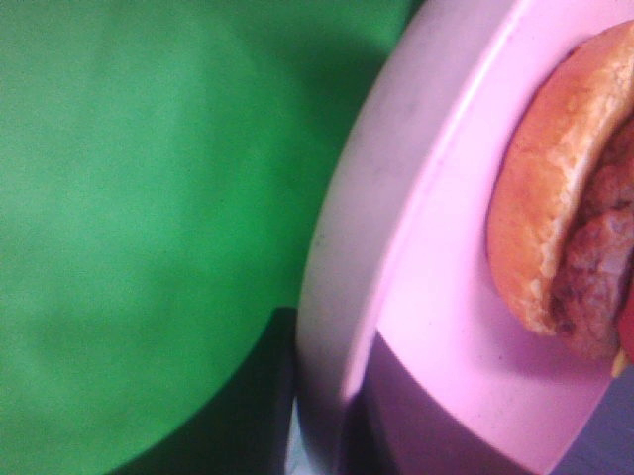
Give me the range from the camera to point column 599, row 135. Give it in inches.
About 5.8 in
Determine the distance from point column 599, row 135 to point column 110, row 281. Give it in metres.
About 0.162 m
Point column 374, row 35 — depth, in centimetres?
About 23.5 cm
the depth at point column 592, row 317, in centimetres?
About 14.8 cm
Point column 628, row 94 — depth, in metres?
About 0.147 m
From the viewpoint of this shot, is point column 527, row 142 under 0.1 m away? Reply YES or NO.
NO
